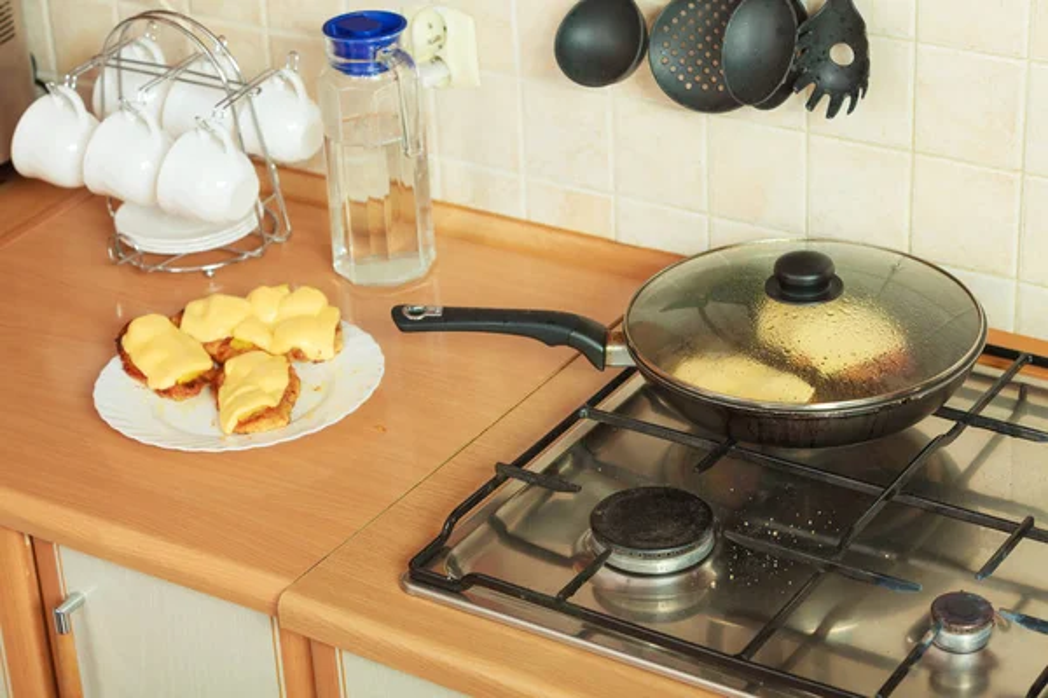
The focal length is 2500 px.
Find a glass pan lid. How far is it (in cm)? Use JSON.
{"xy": [804, 321], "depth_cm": 197.3}
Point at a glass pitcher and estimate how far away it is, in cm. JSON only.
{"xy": [376, 154], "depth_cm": 229.3}
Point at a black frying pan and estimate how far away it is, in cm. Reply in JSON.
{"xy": [718, 405], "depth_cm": 192.2}
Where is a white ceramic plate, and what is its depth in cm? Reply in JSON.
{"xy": [203, 414], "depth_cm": 210.2}
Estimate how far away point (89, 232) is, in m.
2.443
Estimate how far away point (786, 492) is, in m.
1.952
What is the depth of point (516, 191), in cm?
236.0
